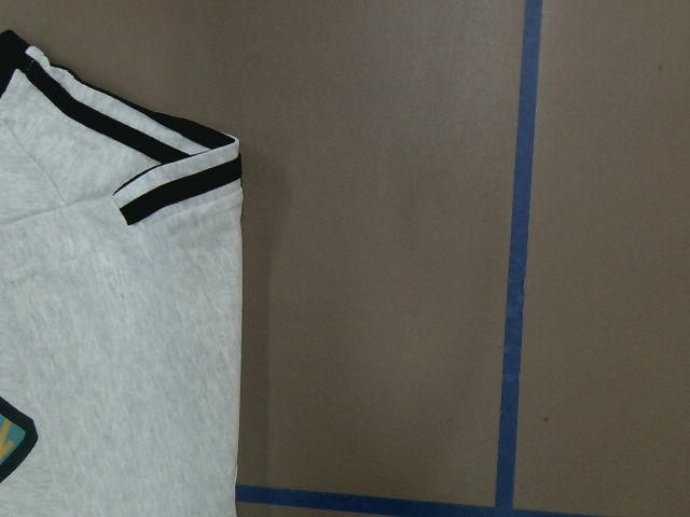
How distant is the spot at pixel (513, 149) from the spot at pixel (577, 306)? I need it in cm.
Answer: 9.9
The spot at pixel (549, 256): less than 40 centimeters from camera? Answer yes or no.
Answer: Yes
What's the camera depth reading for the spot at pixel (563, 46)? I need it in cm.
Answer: 29.5
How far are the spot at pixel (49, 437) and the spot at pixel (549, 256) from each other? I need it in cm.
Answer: 31.4
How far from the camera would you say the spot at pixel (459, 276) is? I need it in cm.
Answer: 29.1
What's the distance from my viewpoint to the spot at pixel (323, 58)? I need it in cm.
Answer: 30.3
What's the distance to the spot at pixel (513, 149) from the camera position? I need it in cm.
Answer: 29.4
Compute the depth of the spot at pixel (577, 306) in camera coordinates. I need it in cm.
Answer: 28.7
